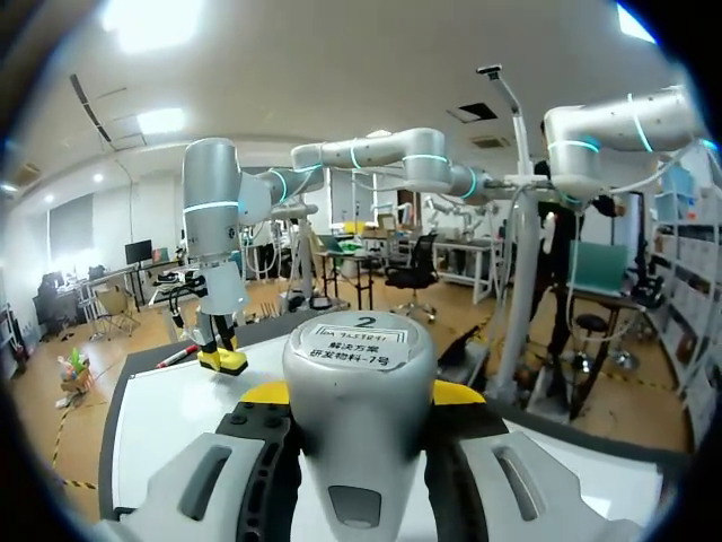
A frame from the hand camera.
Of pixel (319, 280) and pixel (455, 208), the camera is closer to pixel (319, 280).
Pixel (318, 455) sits 0.07 metres from the camera.
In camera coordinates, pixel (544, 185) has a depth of 0.60 metres.
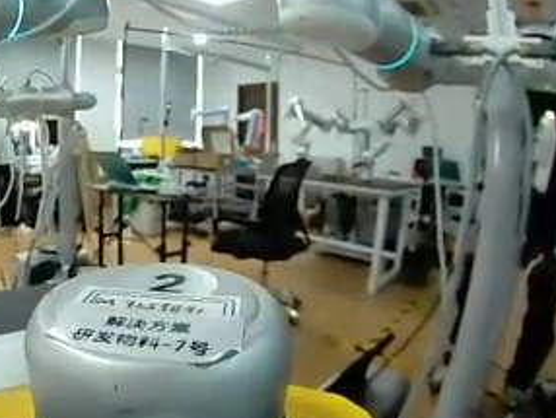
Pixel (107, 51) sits 4.57 metres from the camera.
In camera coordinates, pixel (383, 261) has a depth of 3.37 metres.
